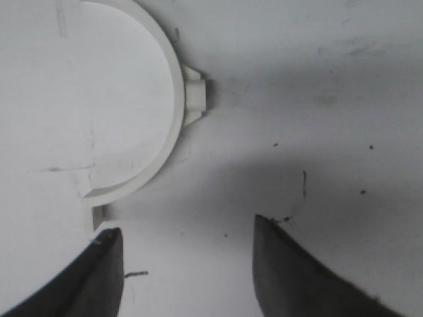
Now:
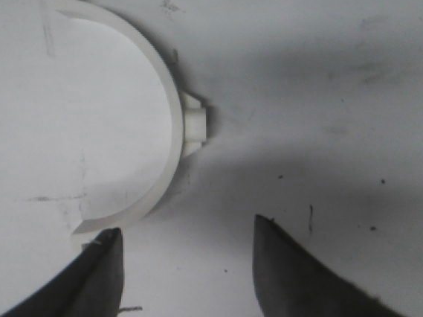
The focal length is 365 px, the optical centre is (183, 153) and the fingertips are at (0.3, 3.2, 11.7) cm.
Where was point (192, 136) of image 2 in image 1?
[193, 106]
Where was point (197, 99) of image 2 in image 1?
[197, 71]
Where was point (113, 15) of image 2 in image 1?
out of view
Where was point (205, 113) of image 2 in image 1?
[205, 86]
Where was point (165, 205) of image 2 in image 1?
[168, 174]
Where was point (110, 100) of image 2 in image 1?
[117, 77]
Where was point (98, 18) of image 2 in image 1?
out of view
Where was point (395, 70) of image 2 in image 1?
[380, 43]
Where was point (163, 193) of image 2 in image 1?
[164, 163]
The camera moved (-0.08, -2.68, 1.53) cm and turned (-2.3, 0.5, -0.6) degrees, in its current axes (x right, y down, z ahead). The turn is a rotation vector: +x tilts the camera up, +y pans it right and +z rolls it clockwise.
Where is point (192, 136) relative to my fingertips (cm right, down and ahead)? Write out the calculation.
Same point in image 1: (193, 106)
Lens distortion: small
With the camera's turn undone = (193, 106) rotated by (2.3, -0.5, 0.6) degrees = (190, 91)
Shift in y = 91 - 136 = -45 px
Pixels from centre = 91 - 153 = -62 px
Depth = (focal length * move down - pixels from centre * move ahead) / shift = (365 * (-2.68) - (-62) * 1.53) / (-45) = (-978.2 - (-94.86)) / (-45) = -883.34 / (-45) = 19.6 cm
Right of the camera = (x - centre x) * depth / focal length = (192 - 183) * 19.6 / 365 = 0.5 cm
Down from the camera = (y - centre y) * depth / focal length = (136 - 153) * 19.6 / 365 = -0.9 cm
From the fingertips = (right, down, depth) - fingertips = (0.5, -0.9, 19.6) - (0.3, 3.2, 11.7) = (0.2, -4.1, 7.9) cm
Between the fingers? no
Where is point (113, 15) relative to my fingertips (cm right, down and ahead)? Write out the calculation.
Same point in image 1: out of view, so can't triangulate
Estimated depth ≈ 18.5 cm
Right of the camera = (x - centre x) * depth / focal length = (113 - 183) * 18.5 / 365 = -3.5 cm
Down from the camera = (y - centre y) * depth / focal length = (15 - 153) * 18.5 / 365 = -7.0 cm
From the fingertips = (right, down, depth) - fingertips = (-3.5, -7.0, 18.5) - (0.3, 3.2, 11.7) = (-3.8, -10.2, 6.8) cm
Between the fingers? no
